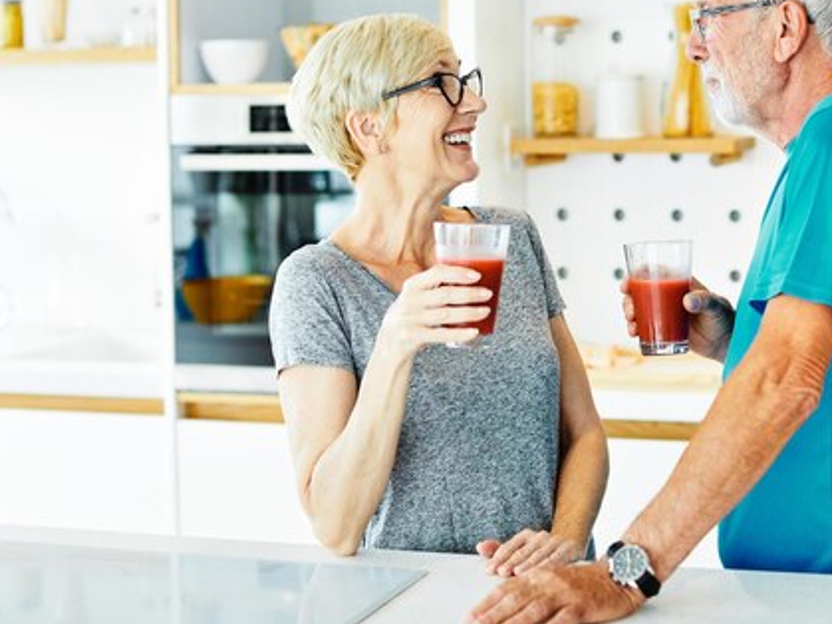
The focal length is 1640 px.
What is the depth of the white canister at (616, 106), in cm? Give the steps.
Endpoints: (620, 73), (620, 139)
Physical size ~ 15.9 cm
Size in the image = 139 - 73 = 66 px
Depth = focal length * physical size / size in the image = 1640 * 15.9 / 66 = 395.1 cm
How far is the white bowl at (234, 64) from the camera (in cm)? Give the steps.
Endpoints: (199, 56), (269, 56)
Physical size ~ 17.1 cm
Size in the image = 269 - 199 = 70 px
Depth = focal length * physical size / size in the image = 1640 * 17.1 / 70 = 400.6 cm
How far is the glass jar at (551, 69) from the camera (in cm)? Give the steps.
Endpoints: (556, 14), (555, 136)
Physical size ~ 30.0 cm
Size in the image = sqrt((556 - 555)**2 + (136 - 14)**2) = 122 px
Depth = focal length * physical size / size in the image = 1640 * 30.0 / 122 = 403.3 cm
